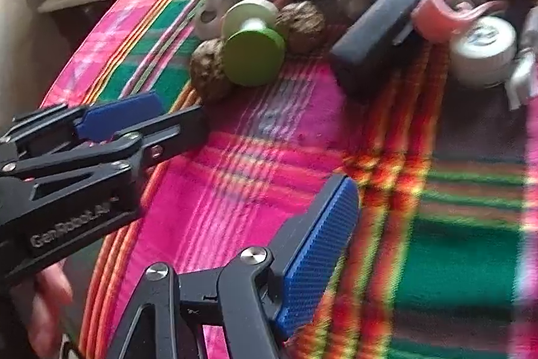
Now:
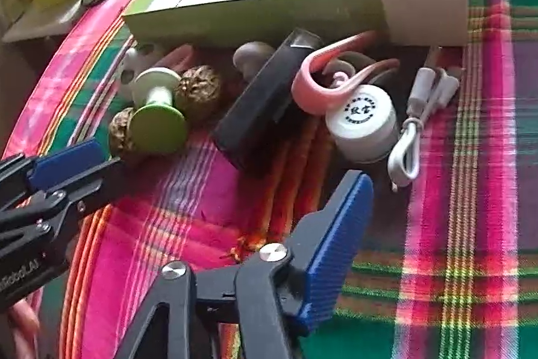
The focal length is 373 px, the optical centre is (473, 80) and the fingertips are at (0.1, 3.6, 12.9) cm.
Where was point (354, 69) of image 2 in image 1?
[473, 4]
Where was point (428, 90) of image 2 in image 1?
out of view
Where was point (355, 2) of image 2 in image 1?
out of view
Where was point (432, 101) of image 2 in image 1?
out of view
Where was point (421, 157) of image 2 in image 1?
[536, 83]
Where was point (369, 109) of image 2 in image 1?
[493, 35]
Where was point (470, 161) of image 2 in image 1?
out of view
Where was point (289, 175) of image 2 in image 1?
[400, 100]
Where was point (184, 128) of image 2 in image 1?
[281, 57]
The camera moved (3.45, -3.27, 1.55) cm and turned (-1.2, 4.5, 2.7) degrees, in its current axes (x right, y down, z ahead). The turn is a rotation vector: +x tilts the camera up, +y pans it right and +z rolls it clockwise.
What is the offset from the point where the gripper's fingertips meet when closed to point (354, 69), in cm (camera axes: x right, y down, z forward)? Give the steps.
Match in image 1: (473, 4)
Lens distortion: small
Corrected for the turn = (473, 4) rotated by (1.2, -4.5, -2.7) degrees = (440, -4)
Disparity in x = 440 - 354 = 86 px
Pixels from centre = 440 - 473 = -33 px
Depth = (focal length * move right - pixels from centre * move ahead) / disparity = (373 * 3.45 - (-33) * 1.55) / 86 = (1286.85 - (-51.15)) / 86 = 1338 / 86 = 15.6 cm
Right of the camera = (x - centre x) * depth / focal length = (354 - 473) * 15.6 / 373 = -5.0 cm
Down from the camera = (y - centre y) * depth / focal length = (69 - 80) * 15.6 / 373 = -0.5 cm
From the fingertips = (right, down, depth) - fingertips = (-5.0, -0.5, 15.6) - (0.1, 3.6, 12.9) = (-5.1, -4.1, 2.7) cm
Would closing now pinch that exact spot? no
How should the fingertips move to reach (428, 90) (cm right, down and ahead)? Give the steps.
Match in image 1: out of view, so can't triangulate
Depth: about 14.8 cm
Right of the camera = (x - centre x) * depth / focal length = (428 - 473) * 14.8 / 373 = -1.8 cm
Down from the camera = (y - centre y) * depth / focal length = (90 - 80) * 14.8 / 373 = 0.4 cm
From the fingertips = (right, down, depth) - fingertips = (-1.8, 0.4, 14.8) - (0.1, 3.6, 12.9) = (-1.9, -3.2, 1.9) cm
Would closing now pinch that exact spot? no
